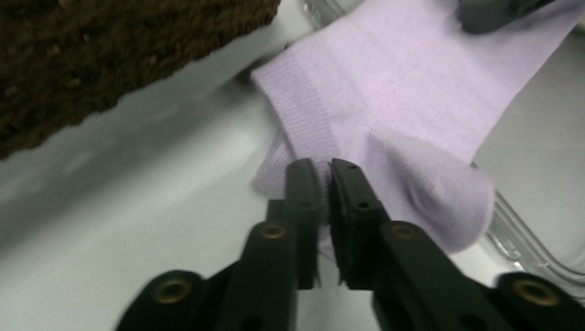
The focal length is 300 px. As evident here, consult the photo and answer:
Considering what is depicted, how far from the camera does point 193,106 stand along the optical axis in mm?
120

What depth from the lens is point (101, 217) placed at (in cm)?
10.2

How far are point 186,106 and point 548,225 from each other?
16.7 centimetres

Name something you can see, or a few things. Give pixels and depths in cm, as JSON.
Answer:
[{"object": "lilac sock", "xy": [385, 124], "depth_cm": 10.5}]

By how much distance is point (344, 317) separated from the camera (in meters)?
0.107

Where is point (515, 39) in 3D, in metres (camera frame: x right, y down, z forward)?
(0.102, -0.058, 0.136)

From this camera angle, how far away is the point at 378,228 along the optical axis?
69mm

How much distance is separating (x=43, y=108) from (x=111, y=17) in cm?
3.6

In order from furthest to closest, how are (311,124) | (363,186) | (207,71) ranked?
(207,71)
(311,124)
(363,186)

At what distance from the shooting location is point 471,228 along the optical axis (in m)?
0.092

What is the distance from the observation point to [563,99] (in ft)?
0.526

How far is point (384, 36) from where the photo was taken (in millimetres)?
122

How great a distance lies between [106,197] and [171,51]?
57mm

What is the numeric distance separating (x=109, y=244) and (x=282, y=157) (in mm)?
65

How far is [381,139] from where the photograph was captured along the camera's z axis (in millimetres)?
102

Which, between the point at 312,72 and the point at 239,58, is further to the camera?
the point at 239,58

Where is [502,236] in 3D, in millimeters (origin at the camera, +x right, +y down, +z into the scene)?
(90, 30, 127)

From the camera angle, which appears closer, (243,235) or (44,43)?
(44,43)
